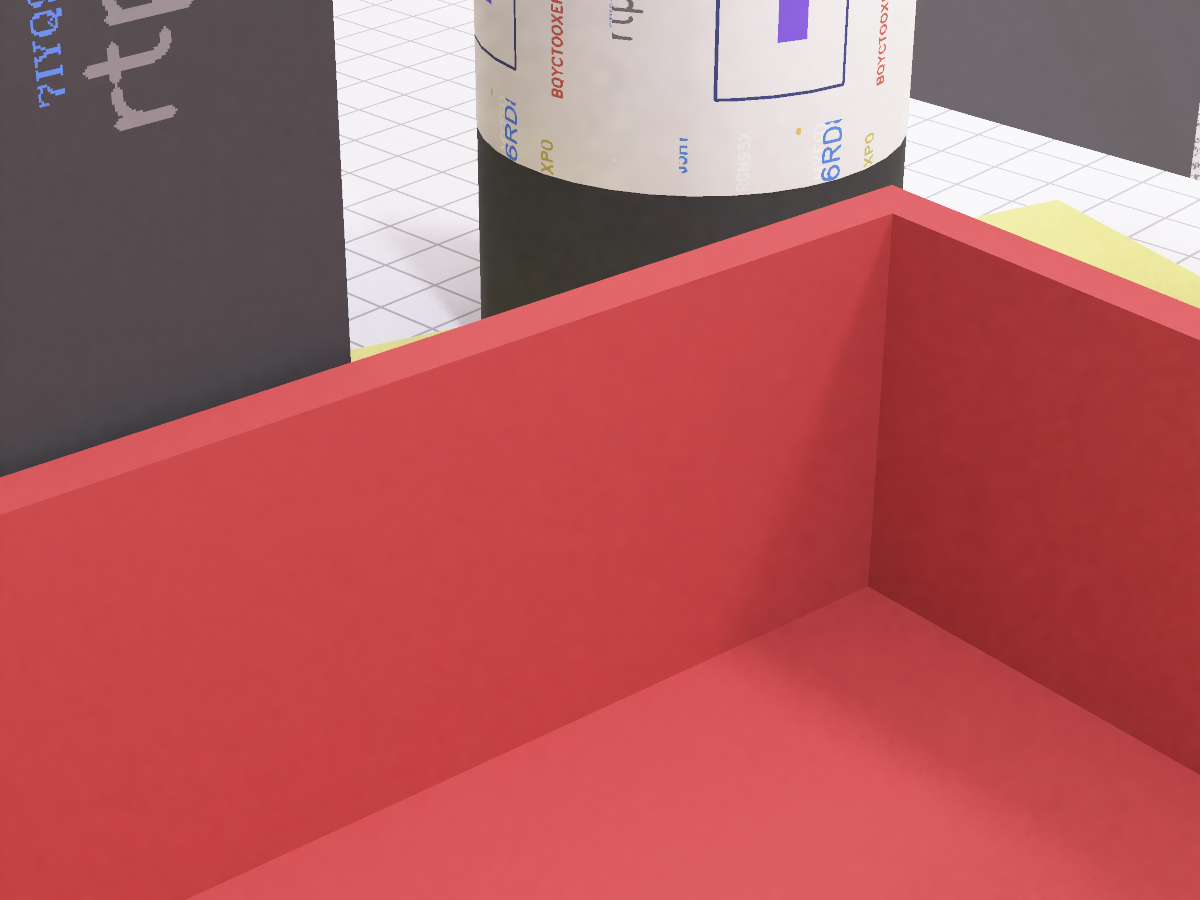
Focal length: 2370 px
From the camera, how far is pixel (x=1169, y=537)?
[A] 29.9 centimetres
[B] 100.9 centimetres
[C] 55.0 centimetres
A

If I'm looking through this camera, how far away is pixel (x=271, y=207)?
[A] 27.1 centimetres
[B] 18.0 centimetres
A

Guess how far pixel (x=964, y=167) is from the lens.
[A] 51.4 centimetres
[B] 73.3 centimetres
A

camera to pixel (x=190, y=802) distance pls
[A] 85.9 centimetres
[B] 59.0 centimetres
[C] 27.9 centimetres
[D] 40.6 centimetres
C

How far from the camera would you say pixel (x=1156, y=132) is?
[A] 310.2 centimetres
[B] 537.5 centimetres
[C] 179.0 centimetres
A

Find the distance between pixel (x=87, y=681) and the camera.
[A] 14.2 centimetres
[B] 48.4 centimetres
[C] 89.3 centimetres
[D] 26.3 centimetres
D

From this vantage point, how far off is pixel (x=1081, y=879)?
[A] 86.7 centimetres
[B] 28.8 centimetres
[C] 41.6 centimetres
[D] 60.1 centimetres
B

